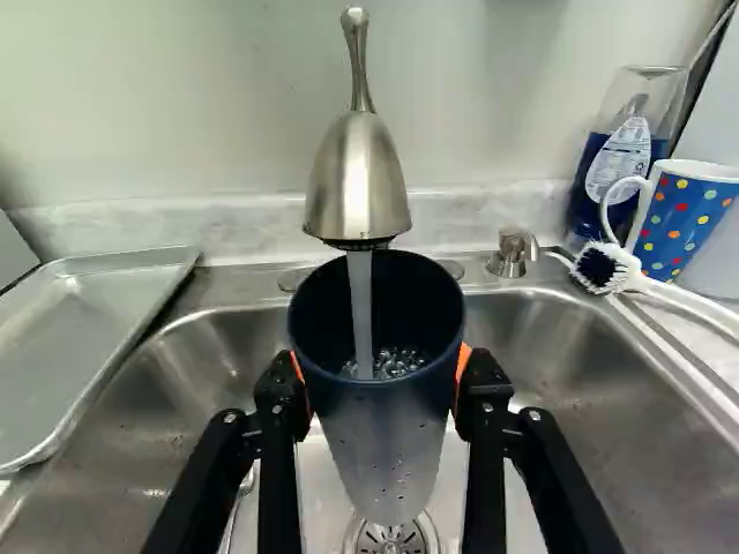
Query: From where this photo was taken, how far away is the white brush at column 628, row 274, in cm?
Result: 32.1
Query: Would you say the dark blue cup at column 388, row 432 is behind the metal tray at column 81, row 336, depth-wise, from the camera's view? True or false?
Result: False
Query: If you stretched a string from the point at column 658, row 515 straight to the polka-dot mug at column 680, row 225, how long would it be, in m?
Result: 0.306
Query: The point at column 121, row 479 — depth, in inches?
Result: 9.9
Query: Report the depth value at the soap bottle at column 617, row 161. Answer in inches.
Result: 13.9
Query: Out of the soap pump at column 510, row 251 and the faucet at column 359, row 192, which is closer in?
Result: faucet
